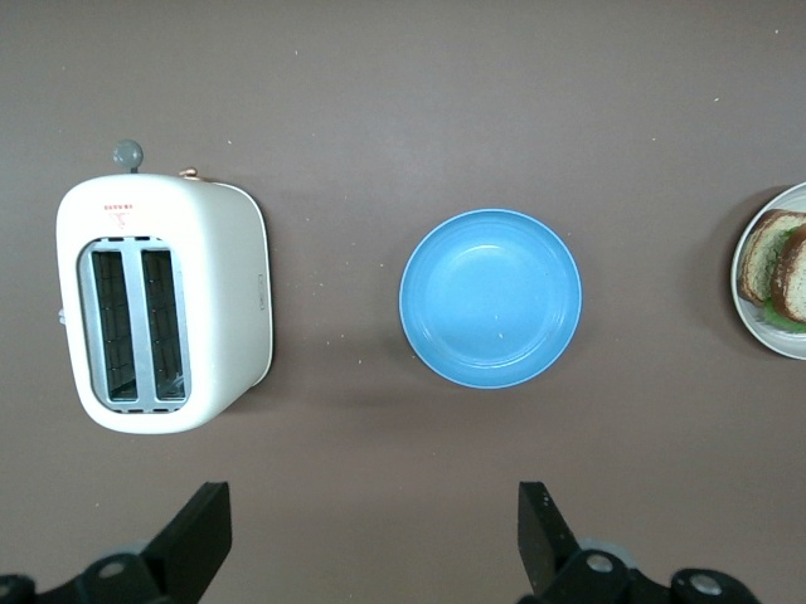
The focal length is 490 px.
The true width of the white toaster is 18.7 centimeters.
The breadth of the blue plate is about 19.9 centimeters.
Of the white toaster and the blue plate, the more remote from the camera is the blue plate.
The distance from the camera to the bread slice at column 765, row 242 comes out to 51.5 centimeters.
